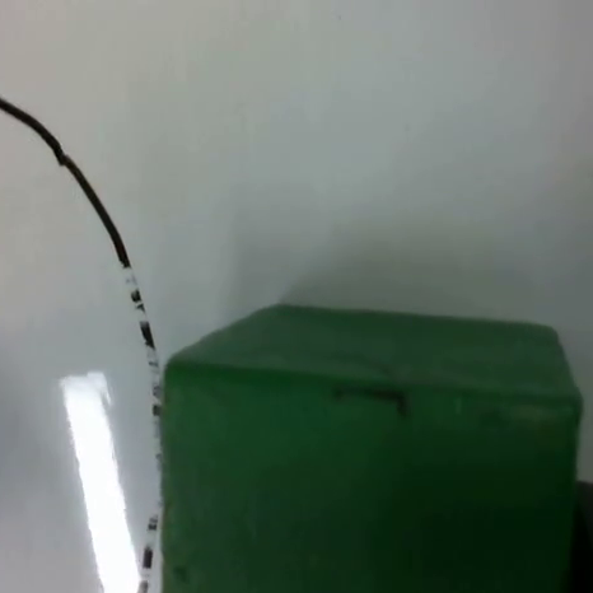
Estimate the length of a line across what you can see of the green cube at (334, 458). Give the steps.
True size ≈ 4.9 cm
Opposite edges: (164, 458), (575, 458)
Size in pixels = 575 - 164 = 411 px
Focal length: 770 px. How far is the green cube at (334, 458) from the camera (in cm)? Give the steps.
Depth = focal length · true size / size in pixels = 770 · 4.9 / 411 = 9.2 cm
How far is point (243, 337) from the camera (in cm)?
11.2
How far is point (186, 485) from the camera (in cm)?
9.8
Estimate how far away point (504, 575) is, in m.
0.090
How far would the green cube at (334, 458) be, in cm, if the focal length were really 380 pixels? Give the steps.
Depth = focal length · true size / size in pixels = 380 · 4.9 / 411 = 4.5 cm
